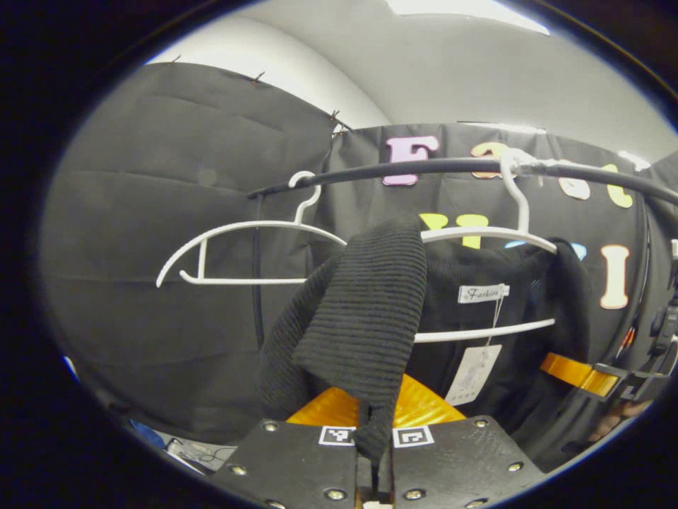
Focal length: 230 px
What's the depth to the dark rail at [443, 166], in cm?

About 20.2 cm

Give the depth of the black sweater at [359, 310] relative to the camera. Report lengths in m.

About 0.092 m

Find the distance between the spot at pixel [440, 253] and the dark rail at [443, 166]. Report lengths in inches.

About 4.4 in

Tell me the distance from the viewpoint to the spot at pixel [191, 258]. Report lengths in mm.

About 727 mm

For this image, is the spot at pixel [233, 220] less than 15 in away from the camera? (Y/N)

N

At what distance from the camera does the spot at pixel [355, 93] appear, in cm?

About 175.3 cm

